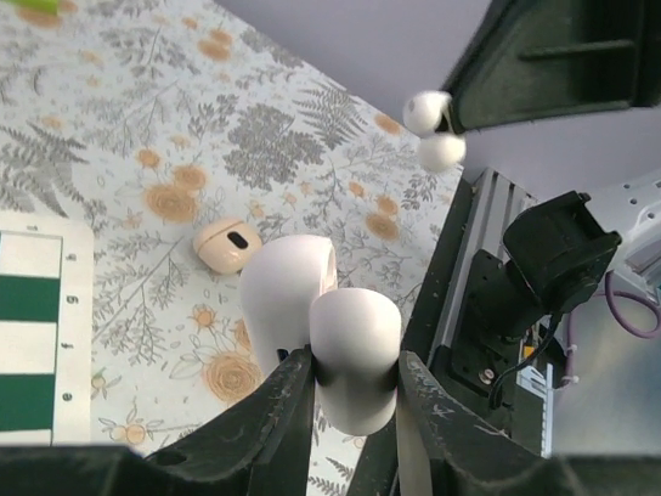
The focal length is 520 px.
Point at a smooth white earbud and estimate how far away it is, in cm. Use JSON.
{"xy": [424, 108], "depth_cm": 17.7}
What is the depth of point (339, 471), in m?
0.368
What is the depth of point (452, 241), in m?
0.617
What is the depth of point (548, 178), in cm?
76.4
